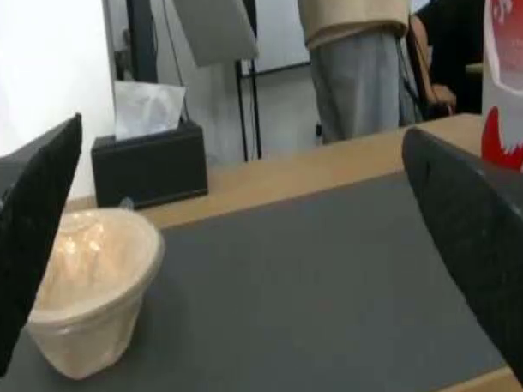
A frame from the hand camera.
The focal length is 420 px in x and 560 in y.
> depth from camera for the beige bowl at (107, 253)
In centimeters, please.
around 46.4 centimetres
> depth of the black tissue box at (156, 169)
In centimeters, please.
around 73.8 centimetres
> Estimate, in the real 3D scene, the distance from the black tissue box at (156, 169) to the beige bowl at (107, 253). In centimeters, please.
around 28.1 centimetres
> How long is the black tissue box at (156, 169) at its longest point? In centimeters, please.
around 19.5 centimetres
